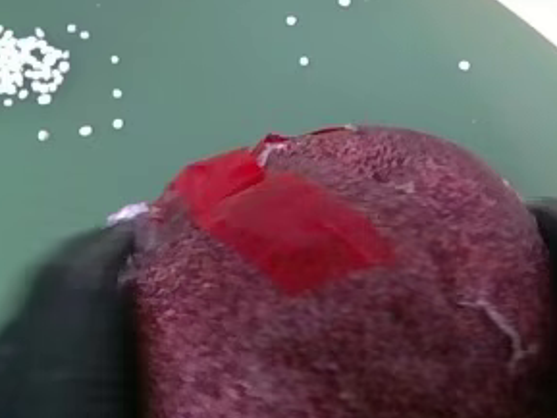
The z-distance from the camera to point x=344, y=51 is 0.178 m.
In camera coordinates, point x=168, y=384 has a depth of 0.077 m.
From where the picture was taken, point x=426, y=274 is about 0.076 m away.
From the look of it, point x=517, y=262 is 0.082 m from the camera.
From the lens, point x=496, y=226 is about 0.083 m away.
Along the camera's viewing axis, point x=41, y=284 is 0.080 m out.
The image puts point x=451, y=262 at a depth of 0.078 m.
Measured point to point, point x=168, y=384 and point x=426, y=274 are 0.028 m apart.
